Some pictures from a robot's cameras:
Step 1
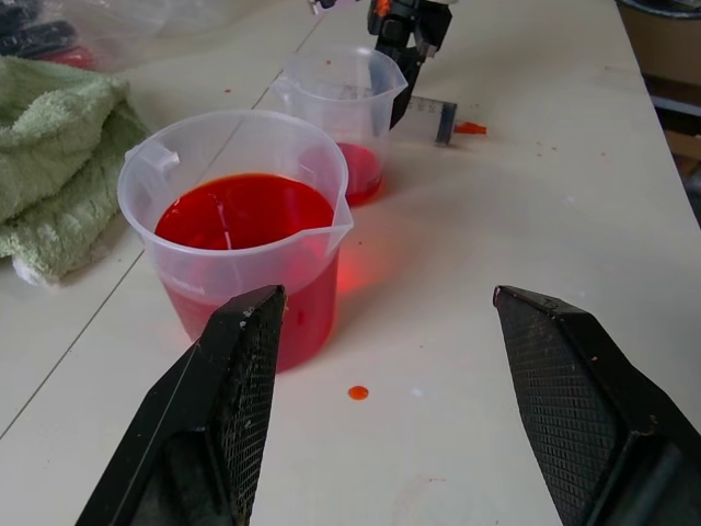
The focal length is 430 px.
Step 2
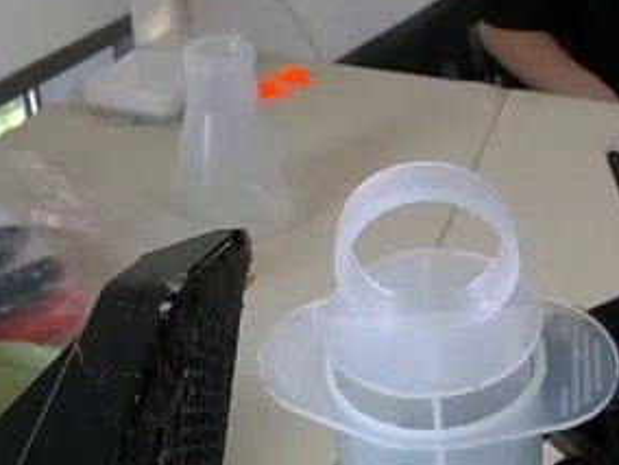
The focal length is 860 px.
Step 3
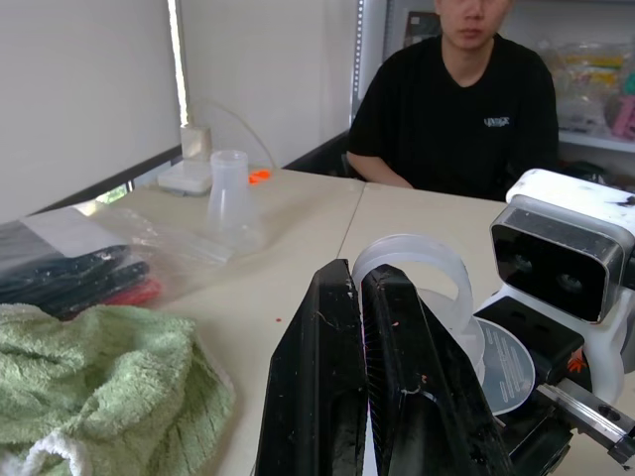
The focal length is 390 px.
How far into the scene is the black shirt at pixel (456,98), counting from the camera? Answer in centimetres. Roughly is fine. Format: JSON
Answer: {"answer_cm": 96}
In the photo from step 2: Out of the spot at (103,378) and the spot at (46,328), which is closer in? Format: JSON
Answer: {"answer": "spot at (103,378)"}
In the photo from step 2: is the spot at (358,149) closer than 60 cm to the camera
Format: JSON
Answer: {"answer": false}
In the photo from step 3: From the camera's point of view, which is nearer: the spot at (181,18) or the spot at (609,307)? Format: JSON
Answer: {"answer": "spot at (609,307)"}
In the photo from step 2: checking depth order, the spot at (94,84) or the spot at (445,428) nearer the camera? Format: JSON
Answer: {"answer": "spot at (445,428)"}
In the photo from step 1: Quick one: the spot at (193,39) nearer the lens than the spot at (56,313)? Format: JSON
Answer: {"answer": false}
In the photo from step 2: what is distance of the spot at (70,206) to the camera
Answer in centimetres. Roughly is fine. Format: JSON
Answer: {"answer_cm": 55}
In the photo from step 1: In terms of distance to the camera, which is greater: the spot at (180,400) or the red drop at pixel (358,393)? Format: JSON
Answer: {"answer": "red drop at pixel (358,393)"}
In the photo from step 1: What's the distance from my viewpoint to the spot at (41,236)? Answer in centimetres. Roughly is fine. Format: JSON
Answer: {"answer_cm": 26}
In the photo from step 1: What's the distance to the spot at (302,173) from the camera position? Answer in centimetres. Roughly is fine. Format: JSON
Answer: {"answer_cm": 23}
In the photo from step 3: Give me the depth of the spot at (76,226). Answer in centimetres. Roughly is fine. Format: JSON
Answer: {"answer_cm": 43}
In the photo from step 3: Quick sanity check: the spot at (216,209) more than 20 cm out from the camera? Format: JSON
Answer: {"answer": true}
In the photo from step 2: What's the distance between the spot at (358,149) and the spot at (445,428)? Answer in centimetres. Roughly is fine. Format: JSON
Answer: {"answer_cm": 58}
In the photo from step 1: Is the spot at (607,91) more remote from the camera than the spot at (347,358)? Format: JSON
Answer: {"answer": true}
